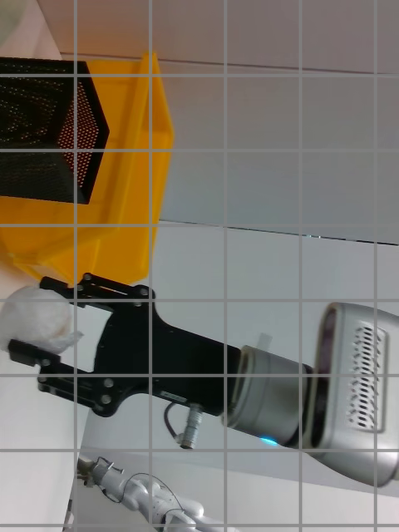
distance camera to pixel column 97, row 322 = 78.6 cm
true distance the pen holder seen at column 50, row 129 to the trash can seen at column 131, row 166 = 12.8 cm
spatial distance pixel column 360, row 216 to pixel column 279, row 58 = 35.9 cm
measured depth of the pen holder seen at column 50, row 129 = 32.4 cm
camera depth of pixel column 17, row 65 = 34.9 cm
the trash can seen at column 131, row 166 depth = 44.7 cm
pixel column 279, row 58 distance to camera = 51.5 cm
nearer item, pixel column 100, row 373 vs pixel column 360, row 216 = pixel column 100, row 373
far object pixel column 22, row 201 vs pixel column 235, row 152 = pixel column 235, row 152
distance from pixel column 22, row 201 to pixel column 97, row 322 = 36.4 cm
